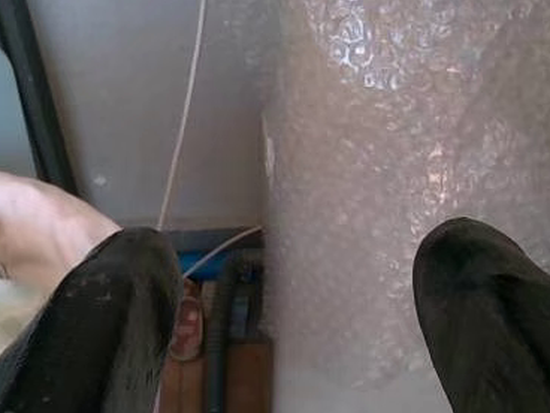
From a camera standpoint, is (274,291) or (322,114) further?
(274,291)

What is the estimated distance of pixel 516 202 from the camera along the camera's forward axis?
1.074ft

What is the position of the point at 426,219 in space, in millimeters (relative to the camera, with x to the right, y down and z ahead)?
(83, 7, 337)

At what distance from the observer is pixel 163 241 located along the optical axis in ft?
0.33

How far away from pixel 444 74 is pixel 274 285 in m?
0.19

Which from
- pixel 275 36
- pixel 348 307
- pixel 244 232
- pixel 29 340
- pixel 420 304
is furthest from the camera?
pixel 244 232

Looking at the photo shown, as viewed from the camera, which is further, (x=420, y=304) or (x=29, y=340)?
(x=420, y=304)

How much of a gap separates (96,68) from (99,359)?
0.90 metres

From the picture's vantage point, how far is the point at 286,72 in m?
0.32

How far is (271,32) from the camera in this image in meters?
0.31

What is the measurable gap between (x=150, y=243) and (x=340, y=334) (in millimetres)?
324

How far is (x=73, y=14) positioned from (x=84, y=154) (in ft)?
0.72

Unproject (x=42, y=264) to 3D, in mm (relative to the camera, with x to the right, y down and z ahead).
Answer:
(-143, 36, 370)

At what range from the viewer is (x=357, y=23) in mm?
285

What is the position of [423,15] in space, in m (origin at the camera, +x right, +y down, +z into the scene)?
(0.067, -0.086, 0.279)

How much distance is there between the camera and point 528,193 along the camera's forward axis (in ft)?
1.06

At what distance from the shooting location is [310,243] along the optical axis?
1.227ft

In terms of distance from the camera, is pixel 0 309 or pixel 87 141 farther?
pixel 87 141

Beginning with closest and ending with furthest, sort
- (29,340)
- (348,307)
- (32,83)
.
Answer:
1. (29,340)
2. (348,307)
3. (32,83)

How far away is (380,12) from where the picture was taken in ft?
0.92

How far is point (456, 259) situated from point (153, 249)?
0.151 ft

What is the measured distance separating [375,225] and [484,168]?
0.07 m

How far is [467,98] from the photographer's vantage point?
0.976 ft
